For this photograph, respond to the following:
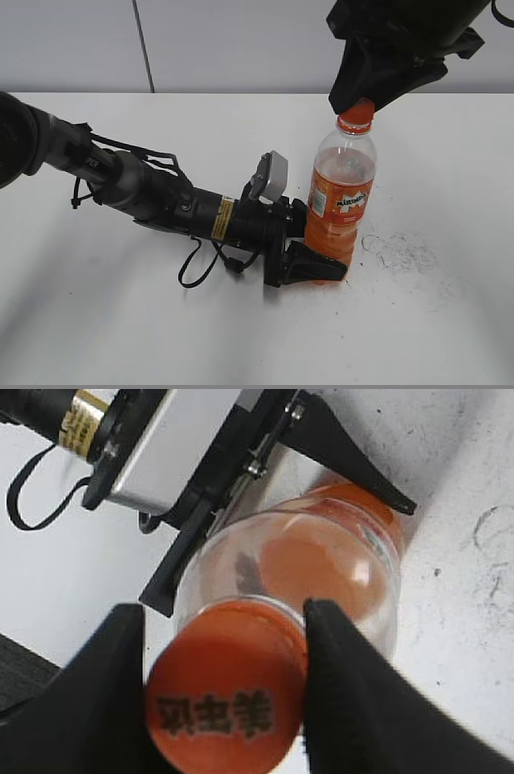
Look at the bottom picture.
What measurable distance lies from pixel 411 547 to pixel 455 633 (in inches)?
1.97

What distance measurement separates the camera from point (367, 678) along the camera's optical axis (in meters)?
0.092

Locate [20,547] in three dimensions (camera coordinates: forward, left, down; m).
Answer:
(0.399, 0.152, -0.022)

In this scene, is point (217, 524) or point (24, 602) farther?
point (24, 602)

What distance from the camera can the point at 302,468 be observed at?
33.6 centimetres

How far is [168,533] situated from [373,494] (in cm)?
12.9

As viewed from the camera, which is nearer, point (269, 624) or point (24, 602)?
point (269, 624)

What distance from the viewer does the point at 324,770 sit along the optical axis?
10.3 centimetres

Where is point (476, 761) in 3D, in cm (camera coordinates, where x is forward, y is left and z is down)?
(7.3, -2.4, 2.0)

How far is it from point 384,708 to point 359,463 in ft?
0.708

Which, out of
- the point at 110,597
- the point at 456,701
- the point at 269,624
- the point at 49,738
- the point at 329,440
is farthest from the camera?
the point at 110,597

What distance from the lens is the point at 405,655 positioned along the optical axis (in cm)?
34.7

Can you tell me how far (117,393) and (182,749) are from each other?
191 millimetres

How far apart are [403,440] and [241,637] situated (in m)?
0.235

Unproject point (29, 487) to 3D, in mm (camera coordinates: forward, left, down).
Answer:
(386, 141, -59)

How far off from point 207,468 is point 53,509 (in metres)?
0.157

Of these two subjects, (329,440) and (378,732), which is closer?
(378,732)

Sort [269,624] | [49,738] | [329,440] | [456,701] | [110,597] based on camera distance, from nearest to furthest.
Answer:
[49,738] → [269,624] → [329,440] → [456,701] → [110,597]

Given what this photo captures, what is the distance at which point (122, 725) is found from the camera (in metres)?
0.094

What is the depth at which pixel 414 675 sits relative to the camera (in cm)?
34.9

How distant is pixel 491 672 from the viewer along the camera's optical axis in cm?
33.7

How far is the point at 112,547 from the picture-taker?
38.0cm

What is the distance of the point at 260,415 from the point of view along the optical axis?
0.895 feet
